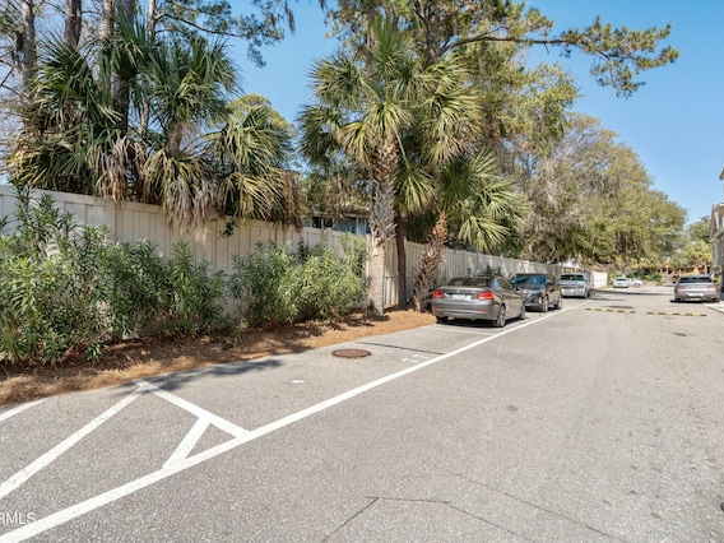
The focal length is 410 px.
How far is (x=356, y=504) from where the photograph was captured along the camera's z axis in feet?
9.18

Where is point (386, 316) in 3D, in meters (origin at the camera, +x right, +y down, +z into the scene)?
(0.70, 1.31, 12.00)

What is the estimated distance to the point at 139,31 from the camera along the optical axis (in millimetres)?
7199

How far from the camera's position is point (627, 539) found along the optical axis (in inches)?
101

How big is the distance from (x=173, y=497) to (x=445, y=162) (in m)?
11.0

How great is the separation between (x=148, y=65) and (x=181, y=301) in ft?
13.9

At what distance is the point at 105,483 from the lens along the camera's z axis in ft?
9.57

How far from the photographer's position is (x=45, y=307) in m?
5.28

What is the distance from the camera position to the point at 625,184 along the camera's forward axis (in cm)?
3651

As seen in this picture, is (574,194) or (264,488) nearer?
(264,488)

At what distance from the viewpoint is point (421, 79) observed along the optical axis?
11.8m

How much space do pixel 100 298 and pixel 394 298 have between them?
32.9 feet

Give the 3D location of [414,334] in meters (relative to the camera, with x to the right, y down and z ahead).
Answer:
(1.28, 1.55, 10.19)

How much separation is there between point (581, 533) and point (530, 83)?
19.2 meters

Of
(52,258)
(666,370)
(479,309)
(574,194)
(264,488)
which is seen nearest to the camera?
(264,488)

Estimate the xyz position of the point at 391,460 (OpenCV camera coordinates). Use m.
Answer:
(0.24, 1.57, 3.44)

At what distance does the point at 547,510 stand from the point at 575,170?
33538mm

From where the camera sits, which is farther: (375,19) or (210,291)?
(375,19)

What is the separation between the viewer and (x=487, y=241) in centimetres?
1362

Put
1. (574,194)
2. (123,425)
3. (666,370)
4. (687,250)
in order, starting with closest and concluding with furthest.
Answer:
(123,425) < (666,370) < (574,194) < (687,250)

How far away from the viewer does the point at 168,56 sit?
726 centimetres

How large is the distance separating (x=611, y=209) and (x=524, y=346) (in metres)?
32.8
